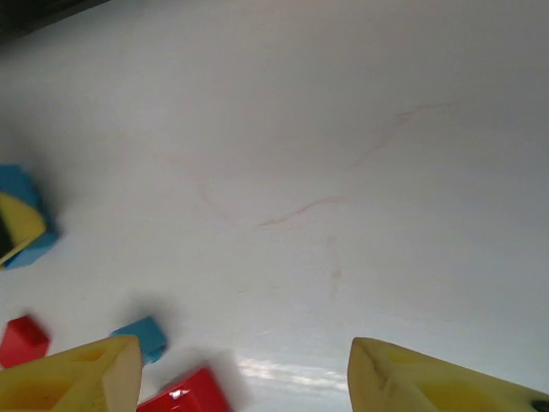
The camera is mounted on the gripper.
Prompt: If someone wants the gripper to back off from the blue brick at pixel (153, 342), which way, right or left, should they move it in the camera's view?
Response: Right

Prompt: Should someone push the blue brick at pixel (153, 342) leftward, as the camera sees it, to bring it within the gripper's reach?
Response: No

